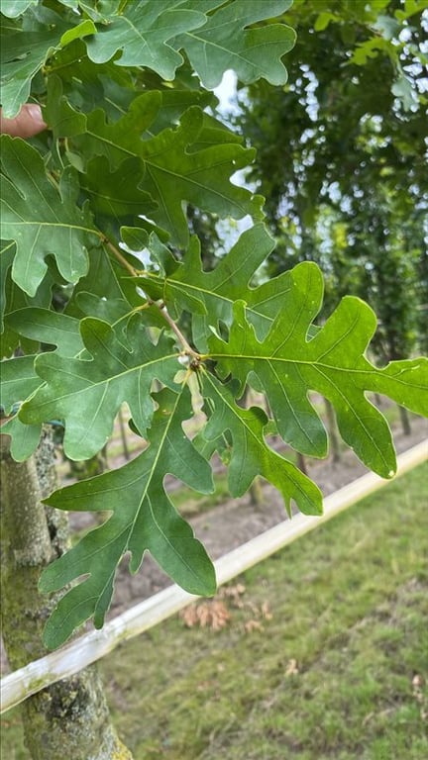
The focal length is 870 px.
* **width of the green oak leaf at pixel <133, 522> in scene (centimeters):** 9
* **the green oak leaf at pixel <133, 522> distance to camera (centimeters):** 45
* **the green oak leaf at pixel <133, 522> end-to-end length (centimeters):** 15
